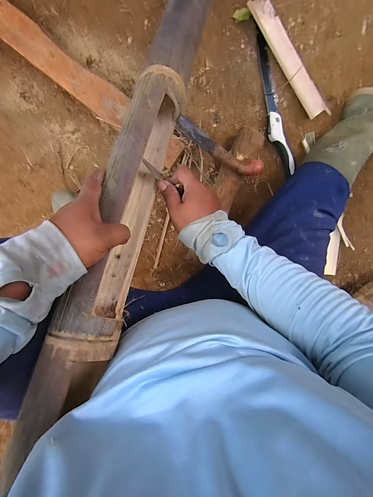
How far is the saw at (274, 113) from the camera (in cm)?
68.7
